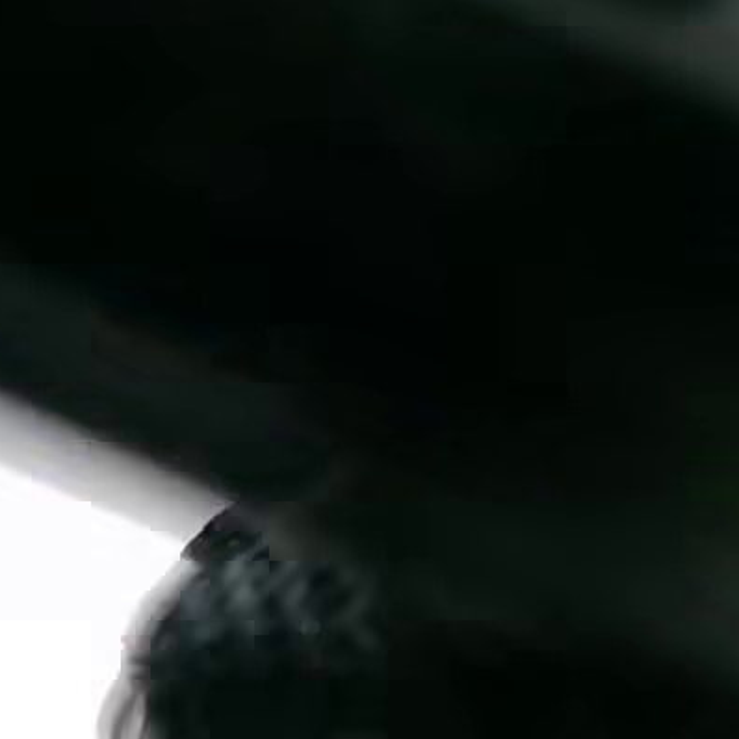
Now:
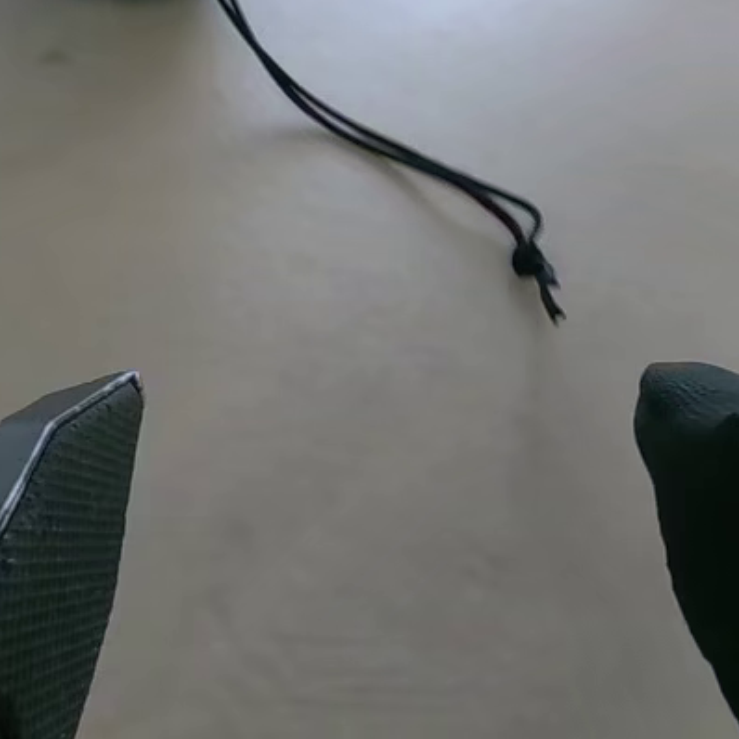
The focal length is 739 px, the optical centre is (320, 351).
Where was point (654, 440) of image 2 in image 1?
on the gripper
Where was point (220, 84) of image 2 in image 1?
out of view
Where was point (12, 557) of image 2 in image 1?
on the gripper
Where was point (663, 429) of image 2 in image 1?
on the gripper
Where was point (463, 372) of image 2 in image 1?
out of view
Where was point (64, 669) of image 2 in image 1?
on the gripper
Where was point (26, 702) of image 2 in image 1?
on the gripper
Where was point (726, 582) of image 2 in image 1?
on the gripper
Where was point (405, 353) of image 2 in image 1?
out of view
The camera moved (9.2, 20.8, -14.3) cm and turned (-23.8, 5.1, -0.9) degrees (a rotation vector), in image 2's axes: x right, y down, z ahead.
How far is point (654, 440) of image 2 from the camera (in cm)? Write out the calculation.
Match in image 1: it moves with the camera, so can't triangulate
Depth by eye ≈ 9.2 cm
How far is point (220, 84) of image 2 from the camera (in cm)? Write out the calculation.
Match in image 1: out of view, so can't triangulate
Depth by eye ≈ 21.4 cm
